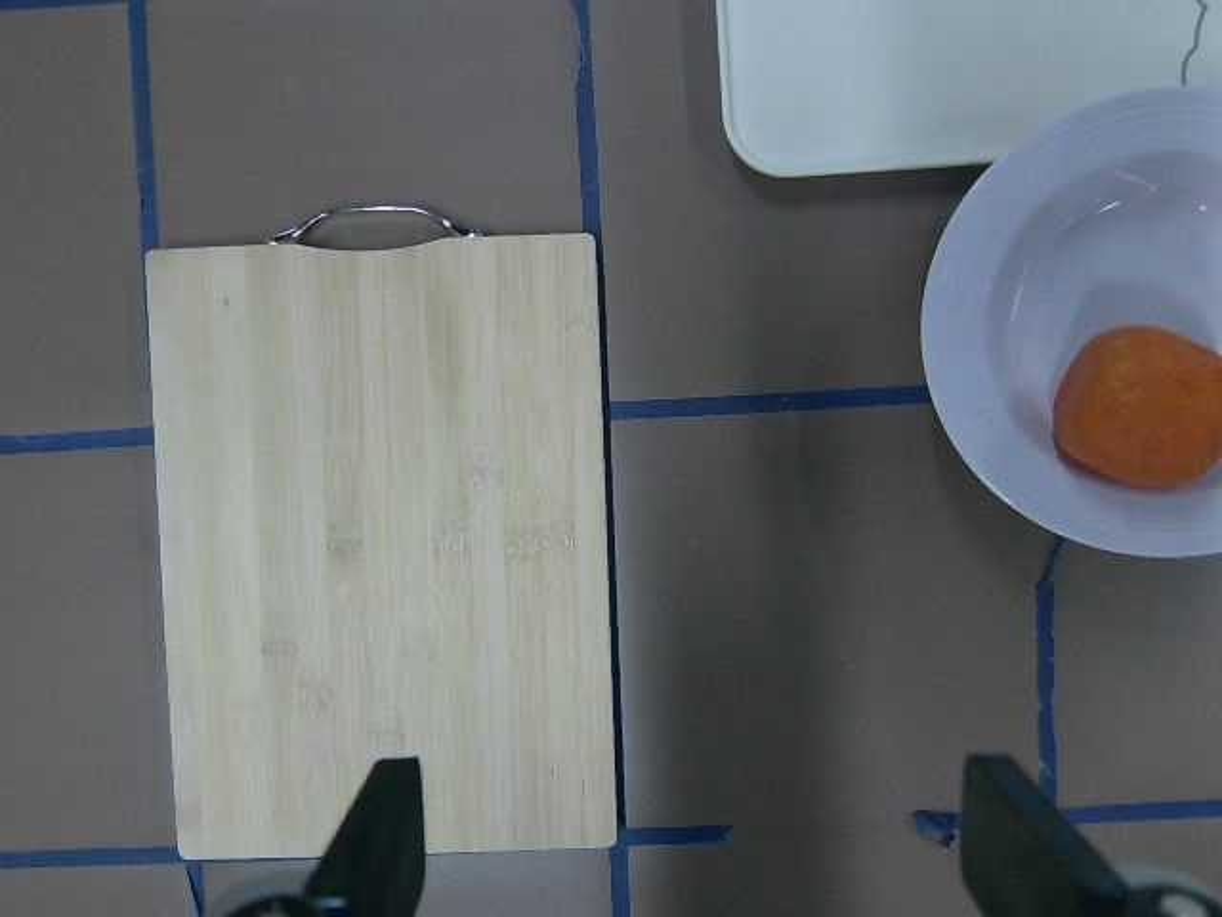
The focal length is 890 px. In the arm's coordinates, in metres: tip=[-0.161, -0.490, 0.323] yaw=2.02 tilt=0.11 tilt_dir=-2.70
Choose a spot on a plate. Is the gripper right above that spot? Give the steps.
Plate: at (1089, 234)
Spot straight below the gripper: (644, 566)
Error right in the image: about 0.231 m
Error up in the image: about 0.171 m
Image right, in the arm's axes = (cos(yaw), sin(yaw)) = (cos(2.02), sin(2.02)) = (-0.434, 0.901)
Image up, in the arm's axes = (-sin(yaw), cos(yaw)) = (-0.901, -0.434)
Move = error right * image right + error up * image up = 0.231 * (-0.434, 0.901) + 0.171 * (-0.901, -0.434) = (-0.254, 0.134) m
Goal = tip + move = (-0.161, -0.490) + (-0.254, 0.134) = (-0.415, -0.356) m
Distance to move = sqrt((-0.254)^2 + 0.134^2) = 0.287 m
Lined up (within 0.02 m)? 0.287 >= 0.02, so no
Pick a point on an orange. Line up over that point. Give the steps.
Orange: at (1138, 396)
Spot straight below the gripper: (644, 566)
Error right in the image: about 0.240 m
Error up in the image: about 0.085 m
Image right, in the arm's axes = (cos(yaw), sin(yaw)) = (cos(2.02), sin(2.02)) = (-0.434, 0.901)
Image up, in the arm's axes = (-sin(yaw), cos(yaw)) = (-0.901, -0.434)
Move = error right * image right + error up * image up = 0.240 * (-0.434, 0.901) + 0.085 * (-0.901, -0.434) = (-0.181, 0.179) m
Goal = tip + move = (-0.161, -0.490) + (-0.181, 0.179) = (-0.342, -0.311) m
Distance to move = sqrt((-0.181)^2 + 0.179^2) = 0.255 m
Already lined up (within 0.02 m)? 0.255 >= 0.02, so no
